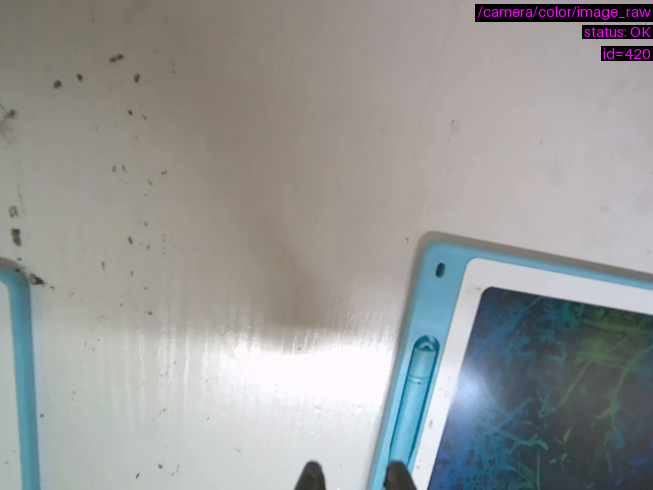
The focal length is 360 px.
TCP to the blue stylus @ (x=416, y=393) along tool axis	4.2 centimetres
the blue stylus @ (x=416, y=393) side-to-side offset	2.3 centimetres to the right
